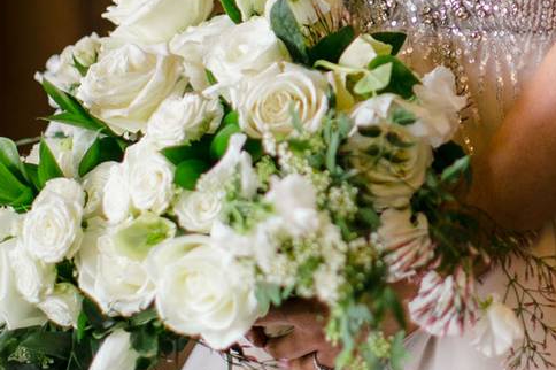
1. Can you estimate how far point x=302, y=232 is from the white rose @ x=203, y=290 (m)? Leave out the unit.
0.09
2. How far from the camera would you say the white rose @ x=203, y=290 is (m)? Leave out the unit.
1.20
3. Point x=302, y=232 — depth (m)? Leave out the unit.
1.16
4. What's the range from the camera to point x=454, y=29 (m)? Leave out the unit.
1.48
5. I want to know how far point x=76, y=228 is from the camera. (in m) Leave out the unit.
1.34
